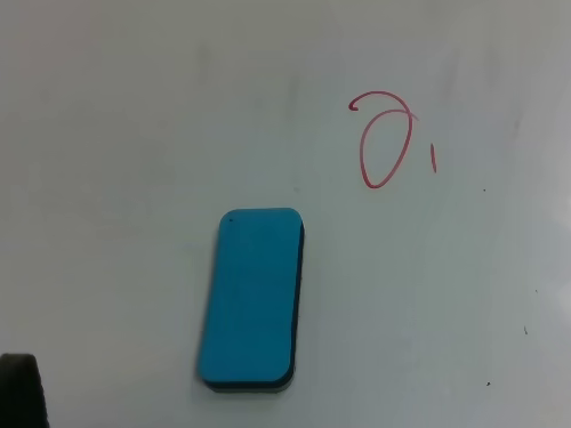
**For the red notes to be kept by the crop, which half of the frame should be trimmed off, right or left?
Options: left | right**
left

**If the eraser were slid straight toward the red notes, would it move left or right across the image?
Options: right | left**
right

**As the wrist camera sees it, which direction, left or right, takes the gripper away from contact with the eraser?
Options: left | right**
right

